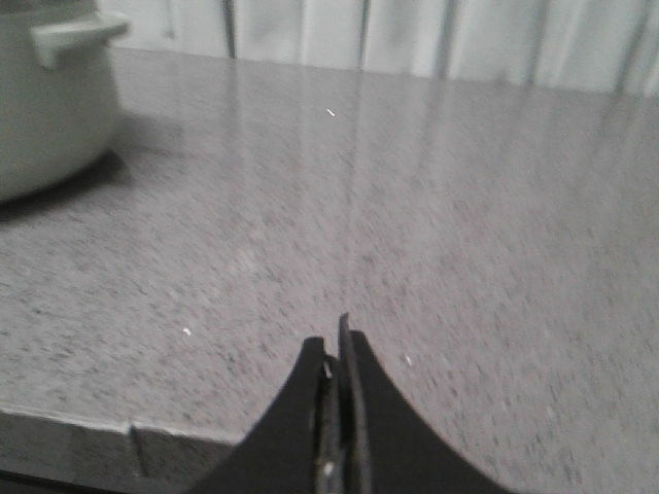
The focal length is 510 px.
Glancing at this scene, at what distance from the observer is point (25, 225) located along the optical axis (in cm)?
34.6

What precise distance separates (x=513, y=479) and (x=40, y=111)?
347 millimetres

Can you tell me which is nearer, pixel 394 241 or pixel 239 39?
pixel 394 241

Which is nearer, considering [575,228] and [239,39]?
[575,228]

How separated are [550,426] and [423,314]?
0.08 meters

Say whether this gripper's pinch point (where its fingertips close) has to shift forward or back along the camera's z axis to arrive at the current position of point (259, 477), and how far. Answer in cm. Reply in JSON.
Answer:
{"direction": "back", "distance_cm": 5.2}

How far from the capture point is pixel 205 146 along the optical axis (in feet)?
1.57

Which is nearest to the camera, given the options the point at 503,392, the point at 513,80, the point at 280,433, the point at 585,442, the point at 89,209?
the point at 280,433

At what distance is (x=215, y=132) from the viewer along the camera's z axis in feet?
1.68

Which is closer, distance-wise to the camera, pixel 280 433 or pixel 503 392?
pixel 280 433

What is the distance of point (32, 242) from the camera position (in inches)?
12.97

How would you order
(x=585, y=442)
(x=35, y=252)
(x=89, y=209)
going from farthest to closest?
(x=89, y=209) → (x=35, y=252) → (x=585, y=442)

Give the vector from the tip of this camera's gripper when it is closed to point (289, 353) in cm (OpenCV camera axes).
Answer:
(-2.1, 2.8, 13.8)

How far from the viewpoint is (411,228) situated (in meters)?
0.36

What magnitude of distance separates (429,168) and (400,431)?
0.40 meters

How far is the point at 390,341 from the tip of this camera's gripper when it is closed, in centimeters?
15.3

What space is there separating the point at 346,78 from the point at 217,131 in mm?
261

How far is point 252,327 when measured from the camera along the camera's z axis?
0.27 metres

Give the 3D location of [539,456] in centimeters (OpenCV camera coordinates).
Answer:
(8.8, 9.1, 21.1)

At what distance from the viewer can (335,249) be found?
0.34m

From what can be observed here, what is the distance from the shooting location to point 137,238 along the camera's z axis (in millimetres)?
339

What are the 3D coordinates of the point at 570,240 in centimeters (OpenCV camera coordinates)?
(17.2, 0.4, 35.9)

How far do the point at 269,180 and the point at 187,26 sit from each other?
46.5 cm

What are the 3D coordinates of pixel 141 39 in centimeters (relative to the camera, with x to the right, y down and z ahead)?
(-28.6, -30.3, 79.1)

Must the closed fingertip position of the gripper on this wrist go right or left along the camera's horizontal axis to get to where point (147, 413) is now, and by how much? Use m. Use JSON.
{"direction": "left", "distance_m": 0.080}

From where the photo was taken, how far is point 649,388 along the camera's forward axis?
24.5 cm

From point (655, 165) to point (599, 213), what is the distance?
5.52 inches
